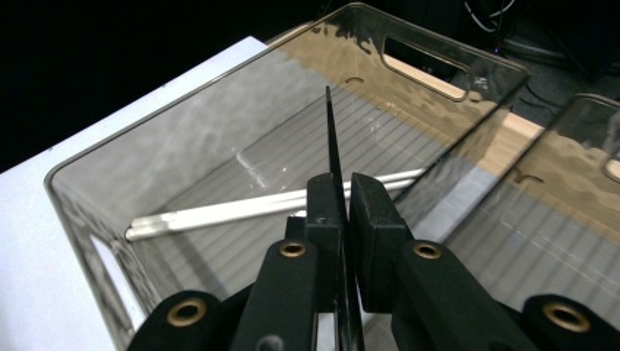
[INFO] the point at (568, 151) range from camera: 20.4 centimeters.
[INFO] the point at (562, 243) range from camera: 20.3 centimeters.
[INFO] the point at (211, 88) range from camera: 22.4 centimeters.
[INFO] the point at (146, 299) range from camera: 18.9 centimeters.
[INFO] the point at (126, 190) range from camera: 22.5 centimeters.
